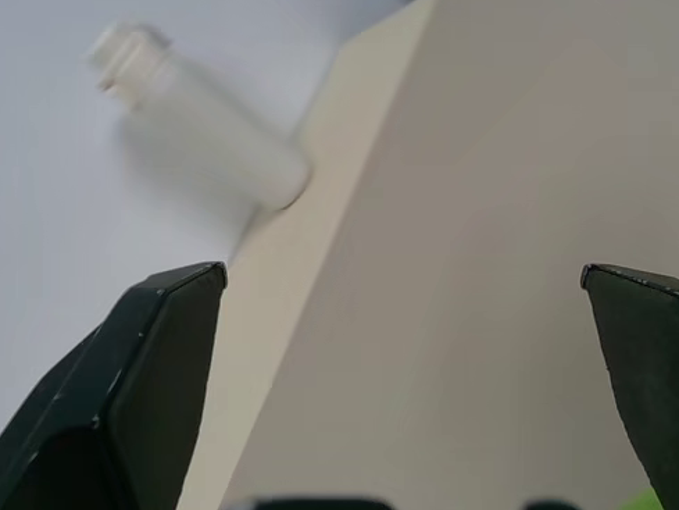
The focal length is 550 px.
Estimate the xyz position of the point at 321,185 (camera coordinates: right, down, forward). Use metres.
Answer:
(-0.019, -0.075, 0.588)

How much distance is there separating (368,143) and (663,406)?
1.633ft

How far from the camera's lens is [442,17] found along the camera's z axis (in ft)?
1.969

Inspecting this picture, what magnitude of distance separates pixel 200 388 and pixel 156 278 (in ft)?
0.062

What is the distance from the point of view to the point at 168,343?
0.073m

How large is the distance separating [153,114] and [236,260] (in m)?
0.197

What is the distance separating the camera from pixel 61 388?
6.3 cm

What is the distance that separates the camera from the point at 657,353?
78mm

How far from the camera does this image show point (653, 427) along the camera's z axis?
8.0 cm

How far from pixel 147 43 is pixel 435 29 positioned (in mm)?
302

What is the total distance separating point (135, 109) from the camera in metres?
0.520

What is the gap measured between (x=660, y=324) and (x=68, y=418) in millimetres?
78

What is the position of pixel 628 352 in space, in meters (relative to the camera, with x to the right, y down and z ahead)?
(0.047, 0.016, 0.087)

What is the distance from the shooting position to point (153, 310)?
0.072 meters

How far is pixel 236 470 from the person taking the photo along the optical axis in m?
0.408

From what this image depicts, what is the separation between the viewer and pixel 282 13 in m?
0.733

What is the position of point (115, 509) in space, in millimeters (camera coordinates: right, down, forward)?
(-26, 30, 65)

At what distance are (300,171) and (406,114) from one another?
0.472 feet
